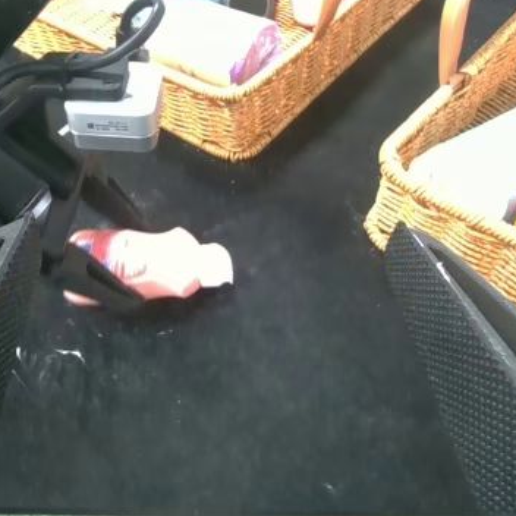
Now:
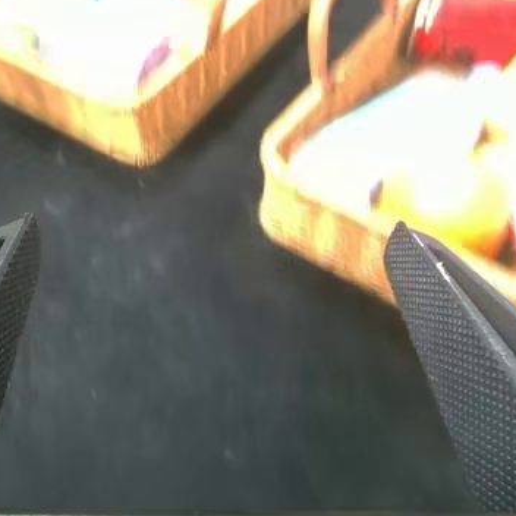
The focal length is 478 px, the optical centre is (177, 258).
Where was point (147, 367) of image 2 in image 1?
[238, 378]
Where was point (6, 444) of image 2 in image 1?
[85, 447]
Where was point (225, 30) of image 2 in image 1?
[336, 18]
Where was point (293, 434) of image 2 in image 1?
[406, 471]
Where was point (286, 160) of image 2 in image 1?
[406, 162]
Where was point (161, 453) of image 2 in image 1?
[253, 475]
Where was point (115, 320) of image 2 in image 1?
[203, 324]
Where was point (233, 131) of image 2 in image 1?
[337, 129]
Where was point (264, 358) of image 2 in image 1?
[371, 380]
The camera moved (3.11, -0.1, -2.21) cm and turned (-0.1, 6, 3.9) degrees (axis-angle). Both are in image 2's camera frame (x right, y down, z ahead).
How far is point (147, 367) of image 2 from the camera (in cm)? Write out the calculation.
Match in image 1: (238, 378)
Lens distortion: small
Without the rotation = (238, 378) rotated by (0.1, -6, -3.9) degrees = (196, 373)
Disparity in x = 196 - 147 = 49 px
Pixels from centre = 196 - 177 = 19 px
Depth = (focal length * move right - pixels from centre * move ahead) / disparity = (478 * 3.11 - 19 * (-2.21)) / 49 = (1486.58 - (-41.99)) / 49 = 1528.57 / 49 = 31.2 cm
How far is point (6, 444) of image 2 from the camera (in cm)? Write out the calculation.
Match in image 1: (85, 447)
Lens distortion: small
Without the rotation = (85, 447) rotated by (0.1, -6, -3.9) degrees = (45, 458)
Disparity in x = 45 - 6 = 39 px
Pixels from centre = 45 - 177 = -132 px
Depth = (focal length * move right - pixels from centre * move ahead) / disparity = (478 * 3.11 - (-132) * (-2.21)) / 39 = (1486.58 - 291.72) / 39 = 1194.86 / 39 = 30.6 cm
